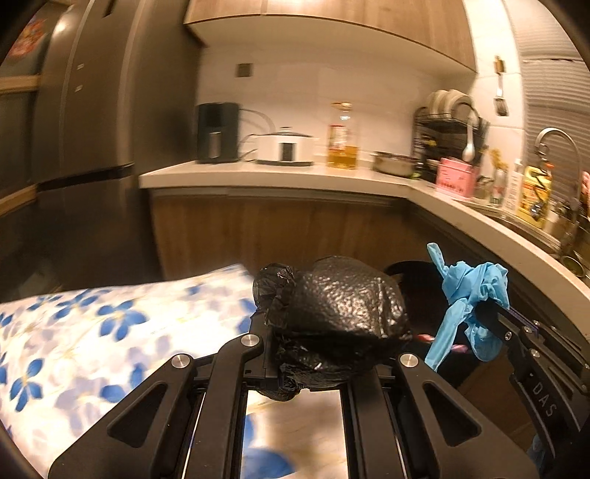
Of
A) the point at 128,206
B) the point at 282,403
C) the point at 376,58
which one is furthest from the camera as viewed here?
the point at 376,58

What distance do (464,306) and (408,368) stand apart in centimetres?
9.0

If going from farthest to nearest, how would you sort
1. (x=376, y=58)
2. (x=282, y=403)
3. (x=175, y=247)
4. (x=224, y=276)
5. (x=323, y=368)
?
(x=376, y=58), (x=175, y=247), (x=224, y=276), (x=282, y=403), (x=323, y=368)

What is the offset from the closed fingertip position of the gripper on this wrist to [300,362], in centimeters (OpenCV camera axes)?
(0.2, -0.1, -7.2)

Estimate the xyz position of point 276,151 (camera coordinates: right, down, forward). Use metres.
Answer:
(-0.071, -0.378, 0.910)

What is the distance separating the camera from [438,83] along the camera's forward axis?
100.6 centimetres

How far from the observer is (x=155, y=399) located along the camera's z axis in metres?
0.048

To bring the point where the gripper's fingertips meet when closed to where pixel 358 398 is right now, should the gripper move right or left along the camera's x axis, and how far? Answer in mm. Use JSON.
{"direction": "right", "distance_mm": 19}

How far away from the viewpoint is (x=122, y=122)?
1.662 feet

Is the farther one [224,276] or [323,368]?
[224,276]

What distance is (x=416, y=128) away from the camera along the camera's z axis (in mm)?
1138

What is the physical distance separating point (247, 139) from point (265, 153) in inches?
11.17

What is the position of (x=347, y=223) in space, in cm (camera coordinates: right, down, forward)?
(19.6, -6.4, 80.8)

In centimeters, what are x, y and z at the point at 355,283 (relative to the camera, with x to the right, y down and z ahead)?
(1.7, 1.2, 6.2)

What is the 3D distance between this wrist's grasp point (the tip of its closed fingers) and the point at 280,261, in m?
0.729

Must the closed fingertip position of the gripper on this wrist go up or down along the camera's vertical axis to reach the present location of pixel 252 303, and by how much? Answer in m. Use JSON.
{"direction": "down", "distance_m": 0.071}

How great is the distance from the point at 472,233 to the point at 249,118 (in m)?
1.166

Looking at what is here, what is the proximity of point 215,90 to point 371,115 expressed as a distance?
3.000ft

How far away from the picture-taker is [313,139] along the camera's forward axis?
0.978 meters

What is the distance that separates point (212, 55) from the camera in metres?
0.938

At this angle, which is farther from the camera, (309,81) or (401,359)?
(309,81)

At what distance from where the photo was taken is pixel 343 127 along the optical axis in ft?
3.162

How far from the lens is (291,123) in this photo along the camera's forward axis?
1140mm

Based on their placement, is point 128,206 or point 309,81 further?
point 309,81

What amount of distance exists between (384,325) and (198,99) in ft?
4.674

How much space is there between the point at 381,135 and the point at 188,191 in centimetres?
109.8

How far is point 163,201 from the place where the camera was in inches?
29.18
